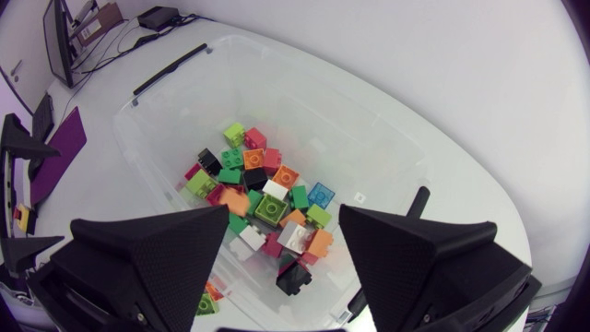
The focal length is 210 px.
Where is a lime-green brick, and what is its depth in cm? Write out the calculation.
Position in the image: (201, 183)
Edge pixels: (192, 176), (209, 193)
Size in the image = √((209 − 192)² + (193 − 176)²) = 24 px
Physical size ≈ 3.1 cm
Depth = focal length × physical size ÷ size in the image = 210 × 3.1 ÷ 24 = 27.1 cm
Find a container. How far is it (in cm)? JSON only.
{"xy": [249, 86], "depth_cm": 26.8}
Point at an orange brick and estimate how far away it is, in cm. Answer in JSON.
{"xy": [286, 178], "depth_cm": 31.3}
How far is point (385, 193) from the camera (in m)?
0.207
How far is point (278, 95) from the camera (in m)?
0.244
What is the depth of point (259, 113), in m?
0.295
